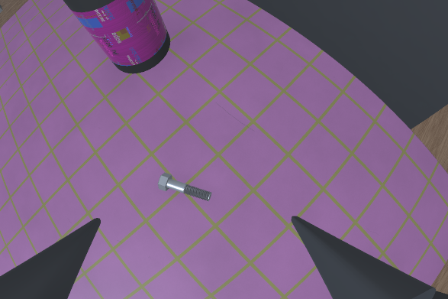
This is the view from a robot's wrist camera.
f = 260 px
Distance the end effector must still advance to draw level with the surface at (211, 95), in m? 0.115 m.
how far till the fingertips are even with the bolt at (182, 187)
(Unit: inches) 2.7 in.
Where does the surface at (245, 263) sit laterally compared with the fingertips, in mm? Right 40 mm.
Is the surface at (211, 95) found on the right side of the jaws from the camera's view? Yes.
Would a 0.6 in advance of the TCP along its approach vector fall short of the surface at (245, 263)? Yes.
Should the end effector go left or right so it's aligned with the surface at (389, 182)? Right.
